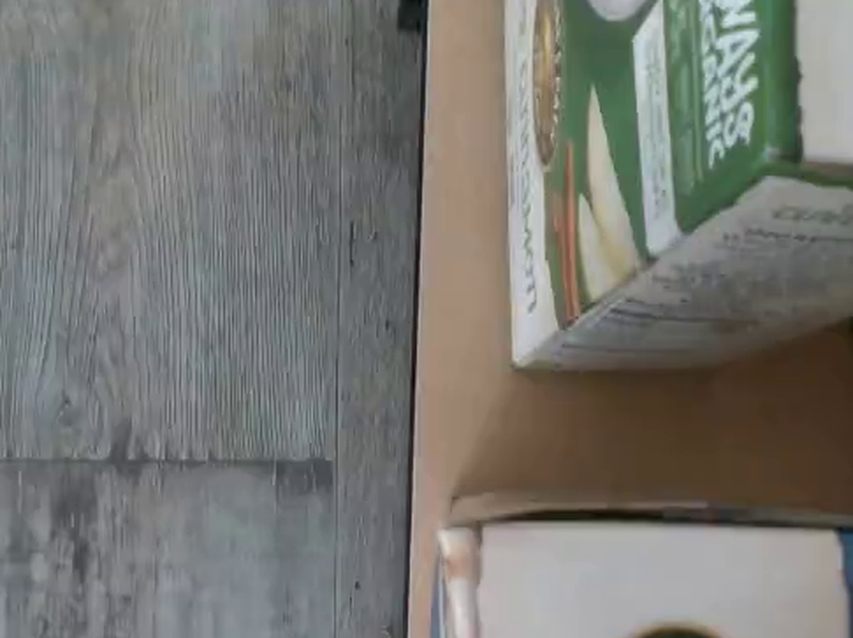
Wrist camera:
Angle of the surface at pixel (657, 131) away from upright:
3°
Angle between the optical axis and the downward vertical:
10°
